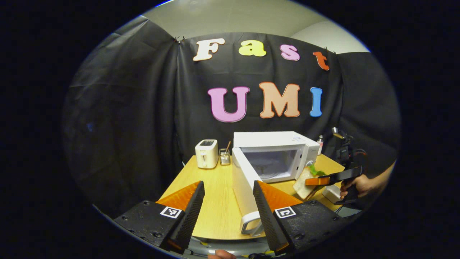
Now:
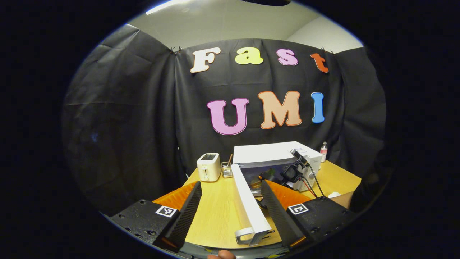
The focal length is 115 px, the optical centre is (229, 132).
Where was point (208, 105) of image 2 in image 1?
[209, 92]
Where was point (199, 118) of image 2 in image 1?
[199, 104]
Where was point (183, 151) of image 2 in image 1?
[181, 137]
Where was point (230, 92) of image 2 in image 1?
[232, 81]
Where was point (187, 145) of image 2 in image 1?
[185, 131]
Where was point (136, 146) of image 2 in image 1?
[134, 130]
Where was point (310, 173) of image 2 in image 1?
[308, 162]
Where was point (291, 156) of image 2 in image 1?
[291, 143]
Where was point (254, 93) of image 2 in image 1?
[255, 83]
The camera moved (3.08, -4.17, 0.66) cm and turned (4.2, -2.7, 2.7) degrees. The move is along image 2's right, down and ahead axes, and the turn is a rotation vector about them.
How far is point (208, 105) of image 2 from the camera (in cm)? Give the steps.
Same point in image 1: (209, 92)
Lens distortion: too large to triangulate
Estimated depth: about 82.2 cm
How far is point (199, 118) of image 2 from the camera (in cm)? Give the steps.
Same point in image 1: (199, 104)
Lens distortion: too large to triangulate
Estimated depth: about 84.8 cm
